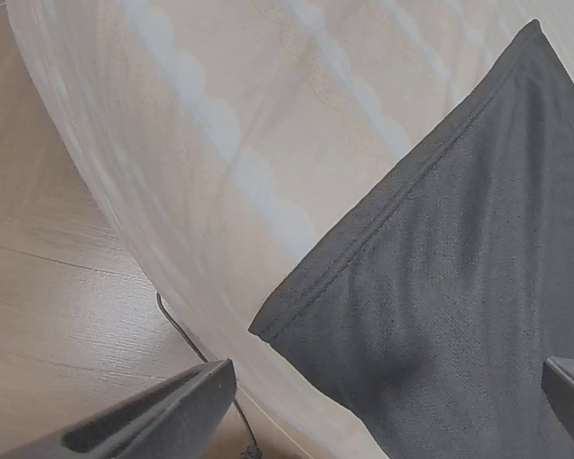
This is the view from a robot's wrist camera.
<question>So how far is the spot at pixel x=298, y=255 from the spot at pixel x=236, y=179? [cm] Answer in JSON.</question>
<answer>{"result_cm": 4.3}</answer>
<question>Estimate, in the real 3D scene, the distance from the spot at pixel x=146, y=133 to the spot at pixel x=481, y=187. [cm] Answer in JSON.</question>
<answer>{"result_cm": 18.9}</answer>
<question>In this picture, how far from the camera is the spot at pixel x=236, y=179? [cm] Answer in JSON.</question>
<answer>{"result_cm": 15.0}</answer>
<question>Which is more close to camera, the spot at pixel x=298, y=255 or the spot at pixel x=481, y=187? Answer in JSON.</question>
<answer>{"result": "spot at pixel x=298, y=255"}</answer>
